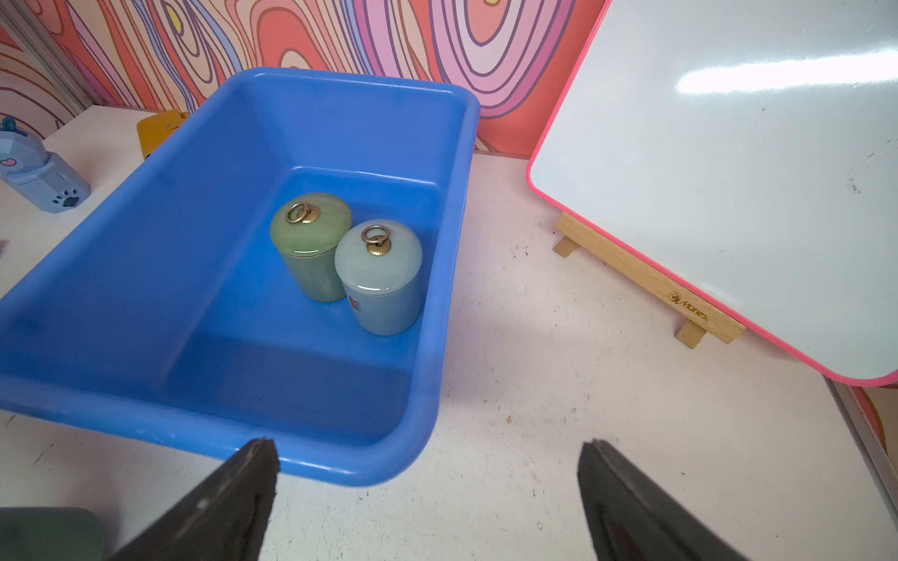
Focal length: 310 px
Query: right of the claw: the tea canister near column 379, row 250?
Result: No
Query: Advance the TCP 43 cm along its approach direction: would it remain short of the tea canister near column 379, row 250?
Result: No
